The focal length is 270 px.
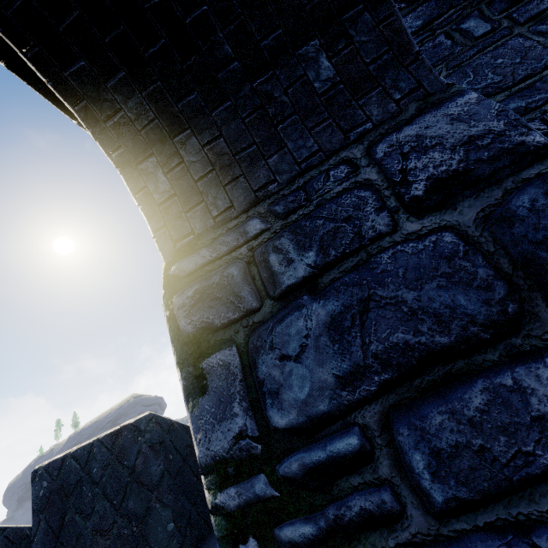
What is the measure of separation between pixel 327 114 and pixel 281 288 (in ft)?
3.91

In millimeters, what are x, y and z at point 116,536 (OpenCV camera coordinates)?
(-1137, 1900, 1983)

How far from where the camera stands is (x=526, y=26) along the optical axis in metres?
3.25

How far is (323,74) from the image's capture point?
179 cm

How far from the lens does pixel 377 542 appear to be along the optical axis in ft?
3.62

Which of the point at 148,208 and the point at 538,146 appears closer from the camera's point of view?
the point at 538,146

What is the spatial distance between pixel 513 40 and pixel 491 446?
4.54m

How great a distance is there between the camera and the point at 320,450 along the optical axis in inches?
49.9

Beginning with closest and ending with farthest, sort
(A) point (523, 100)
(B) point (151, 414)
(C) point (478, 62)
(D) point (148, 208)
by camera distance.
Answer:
1. (D) point (148, 208)
2. (B) point (151, 414)
3. (A) point (523, 100)
4. (C) point (478, 62)

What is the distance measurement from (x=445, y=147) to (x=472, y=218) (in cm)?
44

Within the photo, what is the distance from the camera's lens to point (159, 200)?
204 cm

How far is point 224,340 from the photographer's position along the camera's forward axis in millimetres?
1602

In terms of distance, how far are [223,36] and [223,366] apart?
2.08 meters

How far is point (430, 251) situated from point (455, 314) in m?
0.32

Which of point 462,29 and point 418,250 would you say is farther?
point 462,29

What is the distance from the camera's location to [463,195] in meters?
1.38

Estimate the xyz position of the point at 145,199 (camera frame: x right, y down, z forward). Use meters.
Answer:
(-0.97, -0.56, 2.06)

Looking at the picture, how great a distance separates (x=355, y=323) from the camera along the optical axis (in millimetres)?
1380

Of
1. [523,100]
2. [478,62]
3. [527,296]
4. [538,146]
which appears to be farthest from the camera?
[478,62]

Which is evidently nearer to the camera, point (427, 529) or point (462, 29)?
point (427, 529)

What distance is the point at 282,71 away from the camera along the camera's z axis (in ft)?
5.99

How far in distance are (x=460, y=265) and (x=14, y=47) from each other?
9.34 ft

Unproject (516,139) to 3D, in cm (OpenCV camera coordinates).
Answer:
(122, -67, 138)
